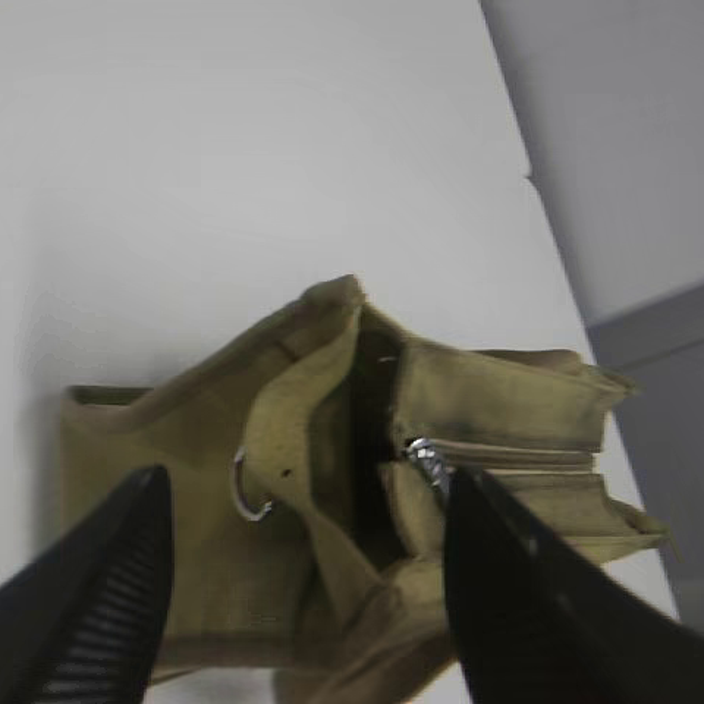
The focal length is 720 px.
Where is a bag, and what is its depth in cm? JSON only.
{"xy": [527, 411], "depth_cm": 33.0}
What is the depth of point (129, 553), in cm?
9.3
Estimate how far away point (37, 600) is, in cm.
7.9
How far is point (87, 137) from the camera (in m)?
0.443
